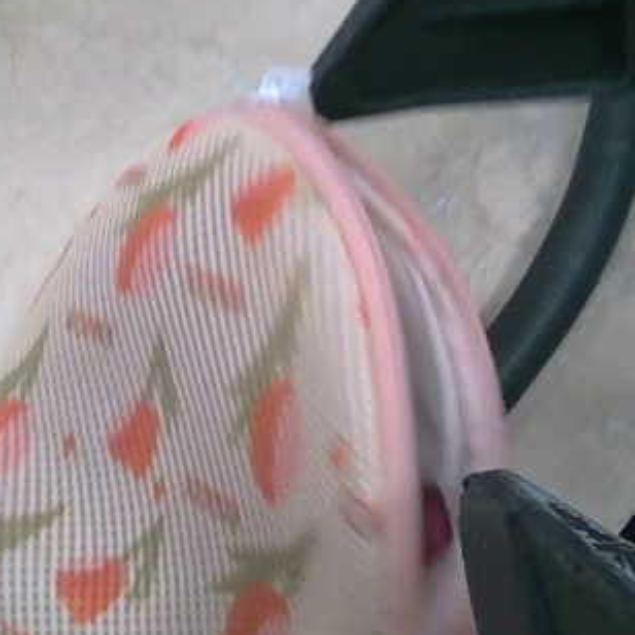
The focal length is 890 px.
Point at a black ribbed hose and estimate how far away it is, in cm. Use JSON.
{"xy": [530, 324], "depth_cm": 31.4}
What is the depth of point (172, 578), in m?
0.225
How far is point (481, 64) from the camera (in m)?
0.221
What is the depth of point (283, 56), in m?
0.381
